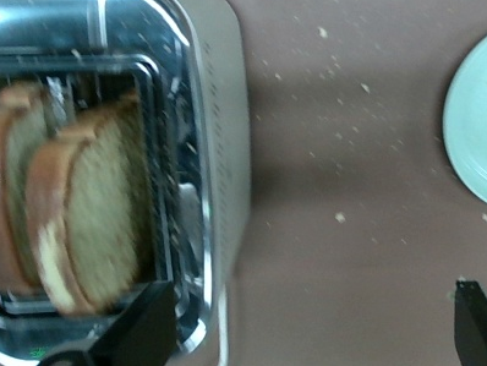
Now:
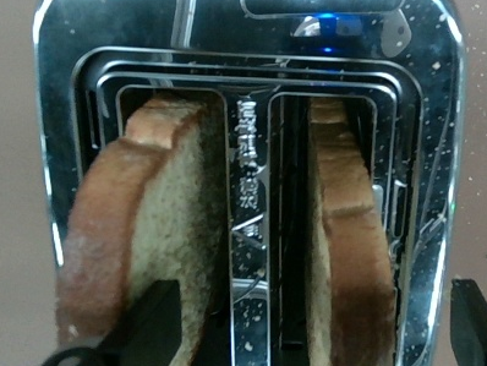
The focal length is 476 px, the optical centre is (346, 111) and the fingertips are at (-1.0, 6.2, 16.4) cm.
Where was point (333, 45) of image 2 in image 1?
[100, 41]
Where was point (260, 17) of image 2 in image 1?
[52, 26]
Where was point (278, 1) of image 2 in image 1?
[62, 16]
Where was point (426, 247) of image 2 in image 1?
[187, 171]
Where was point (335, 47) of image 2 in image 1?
[102, 41]
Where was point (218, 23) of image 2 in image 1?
[27, 31]
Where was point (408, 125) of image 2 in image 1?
[159, 88]
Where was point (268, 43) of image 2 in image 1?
[60, 42]
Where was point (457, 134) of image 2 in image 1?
[195, 92]
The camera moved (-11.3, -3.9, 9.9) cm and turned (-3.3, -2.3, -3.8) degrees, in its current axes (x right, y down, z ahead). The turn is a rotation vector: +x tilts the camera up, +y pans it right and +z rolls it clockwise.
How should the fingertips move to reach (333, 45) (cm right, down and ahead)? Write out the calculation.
Same point in image 1: (100, 41)
Lens distortion: small
Corrected for the turn = (100, 41) rotated by (3.3, 2.3, 3.8) degrees = (127, -1)
Disparity in x = 127 - 333 = -206 px
Pixels from centre = 127 - 346 = -219 px
Depth = (focal length * move right - pixels from centre * move ahead) / disparity = (476 * (-11.3) - (-219) * 9.9) / (-206) = (-5378.8 - (-2168.1)) / (-206) = -3210.7 / (-206) = 15.6 cm
Right of the camera = (x - centre x) * depth / focal length = (333 - 346) * 15.6 / 476 = -0.4 cm
Down from the camera = (y - centre y) * depth / focal length = (45 - 111) * 15.6 / 476 = -2.2 cm
Offset = (right, down, depth) - fingertips = (-0.4, -2.2, 15.6) - (-1.0, 6.2, 16.4) = (0.6, -8.4, -0.8) cm
Is that point where the fingertips would close? no
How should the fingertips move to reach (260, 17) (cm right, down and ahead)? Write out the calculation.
Same point in image 1: (52, 26)
Lens distortion: small
Corrected for the turn = (52, 26) rotated by (3.3, 2.3, 3.8) degrees = (81, -19)
Disparity in x = 81 - 260 = -179 px
Pixels from centre = 81 - 346 = -265 px
Depth = (focal length * move right - pixels from centre * move ahead) / disparity = (476 * (-11.3) - (-265) * 9.9) / (-179) = (-5378.8 - (-2623.5)) / (-179) = -2755.3 / (-179) = 15.4 cm
Right of the camera = (x - centre x) * depth / focal length = (260 - 346) * 15.4 / 476 = -2.8 cm
Down from the camera = (y - centre y) * depth / focal length = (17 - 111) * 15.4 / 476 = -3.0 cm
Offset = (right, down, depth) - fingertips = (-2.8, -3.0, 15.4) - (-1.0, 6.2, 16.4) = (-1.8, -9.2, -1.0) cm
Is that point where the fingertips would close? no
